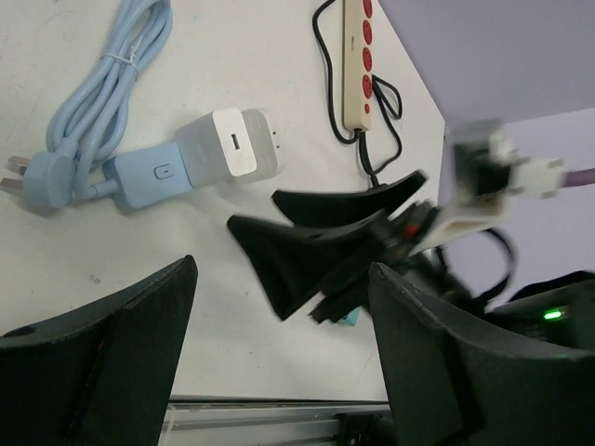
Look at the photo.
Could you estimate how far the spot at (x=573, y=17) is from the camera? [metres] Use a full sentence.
From the lens, the spot at (x=573, y=17) is about 0.621 m away.
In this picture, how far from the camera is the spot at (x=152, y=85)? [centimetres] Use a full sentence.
The distance between the lens and the spot at (x=152, y=85) is 32.6 cm.
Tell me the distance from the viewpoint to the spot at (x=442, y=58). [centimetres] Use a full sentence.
From the viewpoint of this photo, the spot at (x=442, y=58) is 76.8 cm away.
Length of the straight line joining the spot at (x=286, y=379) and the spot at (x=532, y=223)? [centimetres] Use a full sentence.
A string stretched from the spot at (x=286, y=379) to the spot at (x=532, y=223) would measure 68.4 cm.
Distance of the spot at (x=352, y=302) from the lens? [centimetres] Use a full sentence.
The range from the camera to the spot at (x=352, y=302) is 22.0 cm.
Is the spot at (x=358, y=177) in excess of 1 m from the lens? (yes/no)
No
